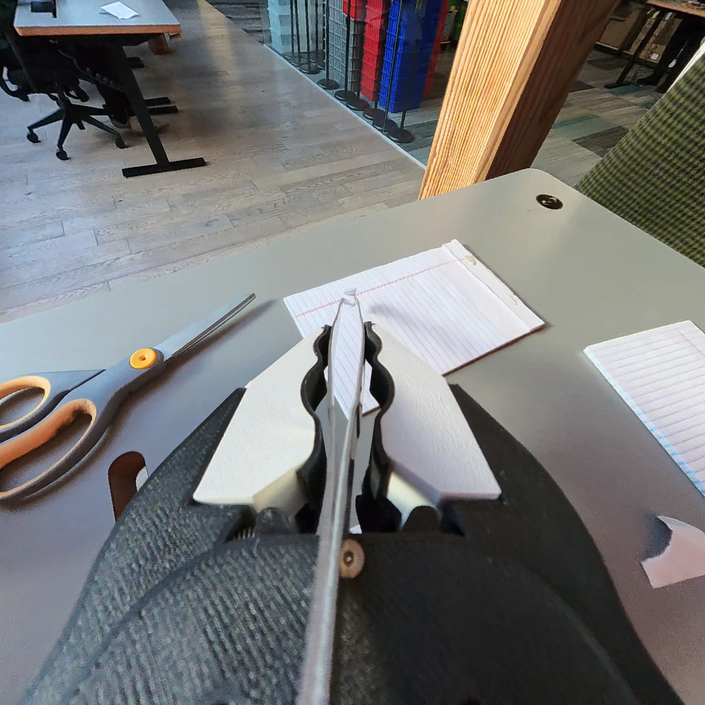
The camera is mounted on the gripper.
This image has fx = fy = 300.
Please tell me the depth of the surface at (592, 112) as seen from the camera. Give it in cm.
349.7 centimetres

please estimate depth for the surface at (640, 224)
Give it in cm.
45.1 centimetres

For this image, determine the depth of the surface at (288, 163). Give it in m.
2.382 metres

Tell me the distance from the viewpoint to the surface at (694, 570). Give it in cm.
17.8 centimetres

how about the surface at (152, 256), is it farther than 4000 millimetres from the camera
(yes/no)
No

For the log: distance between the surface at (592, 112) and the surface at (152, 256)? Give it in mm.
4934 millimetres

